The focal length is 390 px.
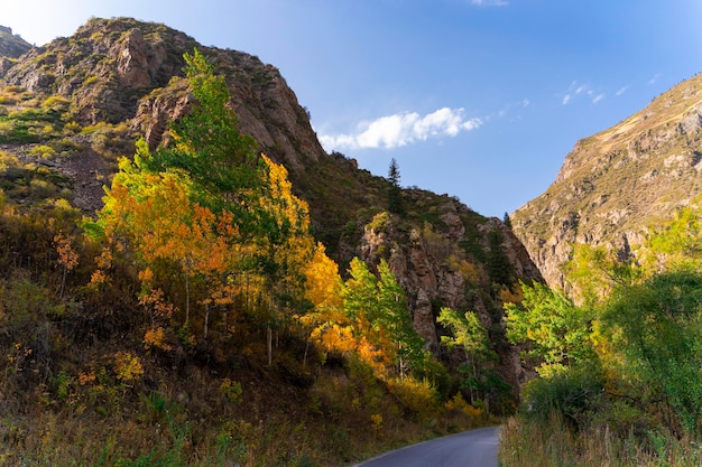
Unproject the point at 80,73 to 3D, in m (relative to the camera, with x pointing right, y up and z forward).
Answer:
(-52.59, 31.14, 75.50)

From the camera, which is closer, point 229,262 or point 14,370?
point 14,370

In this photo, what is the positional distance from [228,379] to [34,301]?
6336 millimetres

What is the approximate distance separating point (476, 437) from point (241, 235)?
78.6ft

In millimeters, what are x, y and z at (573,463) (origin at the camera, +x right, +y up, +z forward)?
(5261, -5433, 9188)

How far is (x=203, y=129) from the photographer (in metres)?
17.6

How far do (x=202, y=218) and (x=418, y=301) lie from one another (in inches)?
1636

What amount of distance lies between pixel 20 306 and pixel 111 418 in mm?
4140

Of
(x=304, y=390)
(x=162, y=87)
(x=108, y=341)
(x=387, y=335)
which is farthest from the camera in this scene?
(x=162, y=87)

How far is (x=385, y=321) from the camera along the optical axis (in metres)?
36.1

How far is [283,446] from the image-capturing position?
1259 centimetres

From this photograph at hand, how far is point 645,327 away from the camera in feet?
46.5

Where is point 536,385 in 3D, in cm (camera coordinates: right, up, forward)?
(808, -664, 1692)

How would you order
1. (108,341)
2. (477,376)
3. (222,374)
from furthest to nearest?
(477,376) > (222,374) > (108,341)

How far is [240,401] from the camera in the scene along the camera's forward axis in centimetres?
1338

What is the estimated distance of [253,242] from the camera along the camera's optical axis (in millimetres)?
17219

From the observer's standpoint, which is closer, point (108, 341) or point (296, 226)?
point (108, 341)

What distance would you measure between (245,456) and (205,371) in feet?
14.3

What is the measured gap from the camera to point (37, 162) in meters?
43.8

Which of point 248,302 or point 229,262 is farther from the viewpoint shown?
point 248,302

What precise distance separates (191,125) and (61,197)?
27.8 m

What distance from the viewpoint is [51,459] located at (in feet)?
22.8

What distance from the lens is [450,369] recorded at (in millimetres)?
52781
